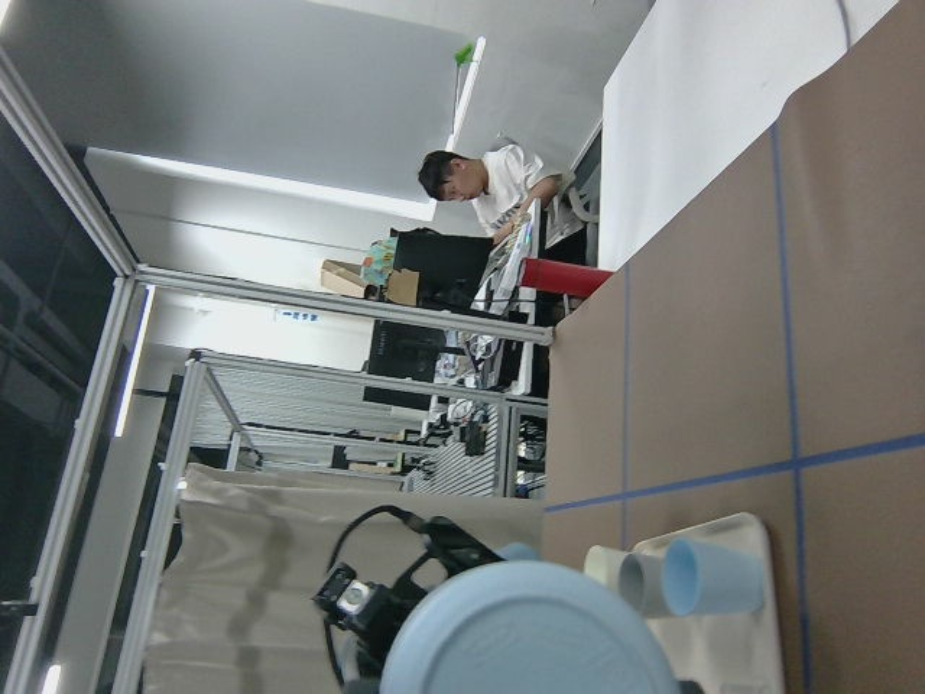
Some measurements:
Input: Looking at the picture, what's the actual width of the pale blue cup, in centimeters? Round it. Answer in JSON.
Output: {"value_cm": 6}
Input: From where this photo was taken, how far away is the pale blue cup, in centimeters? Round it. Answer in JSON.
Output: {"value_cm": 59}
Input: Give me a length estimate for the pale blue cup. (in centimeters) Round it. Answer in JSON.
Output: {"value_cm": 9}
